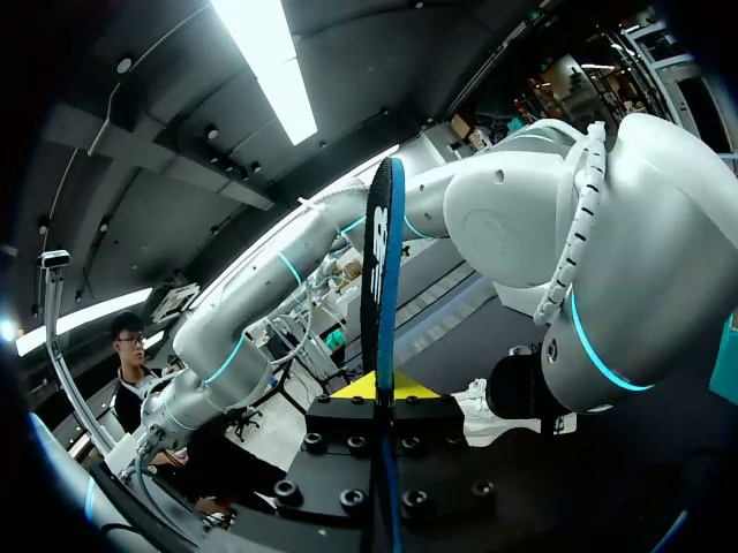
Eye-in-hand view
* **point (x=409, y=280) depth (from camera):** 1.94 m
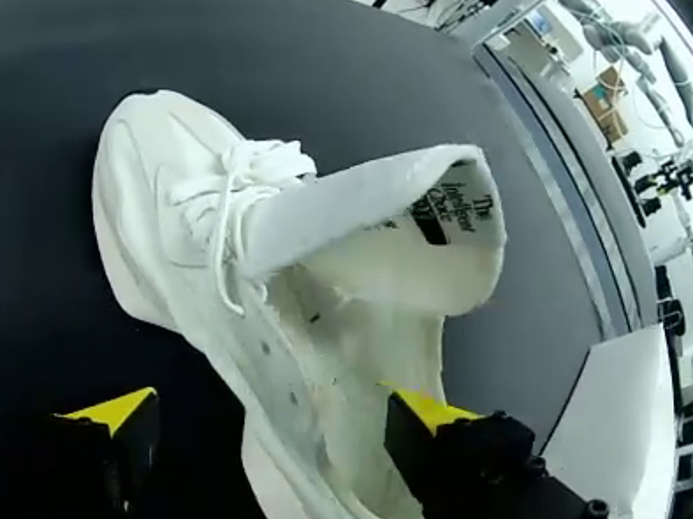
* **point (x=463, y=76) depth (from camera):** 0.63 m
